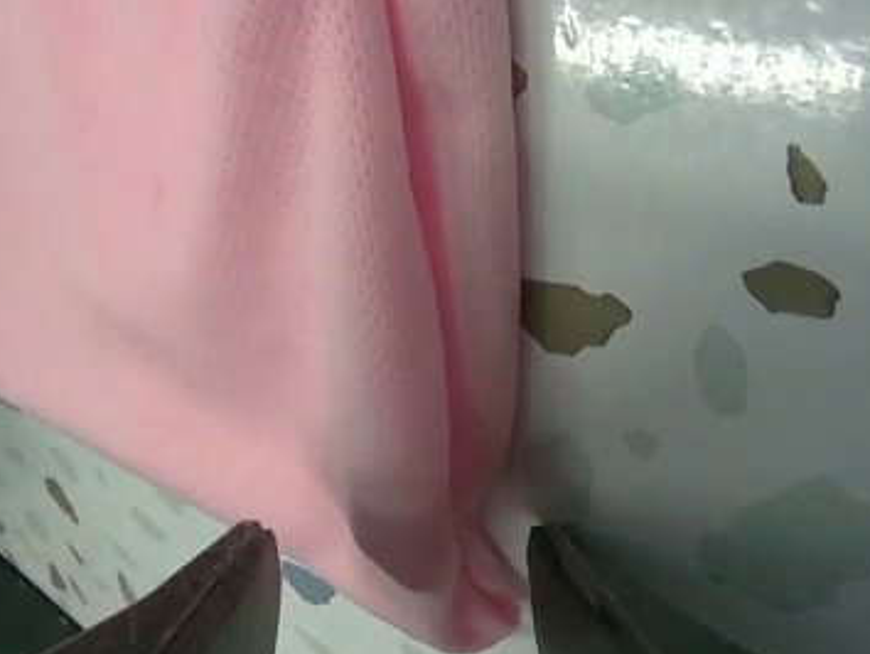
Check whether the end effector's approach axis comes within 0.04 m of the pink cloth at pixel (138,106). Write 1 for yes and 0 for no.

0

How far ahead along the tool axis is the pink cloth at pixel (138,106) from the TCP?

5.3 cm.

